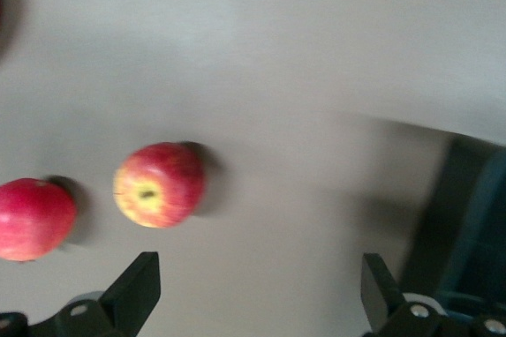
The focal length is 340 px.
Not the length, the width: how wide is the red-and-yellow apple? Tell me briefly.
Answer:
7.6 cm or so.
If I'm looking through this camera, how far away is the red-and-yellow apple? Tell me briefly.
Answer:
Maybe 27.8 cm.
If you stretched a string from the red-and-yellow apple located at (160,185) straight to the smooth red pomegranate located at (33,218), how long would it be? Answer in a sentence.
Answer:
That's roughly 13.8 cm.
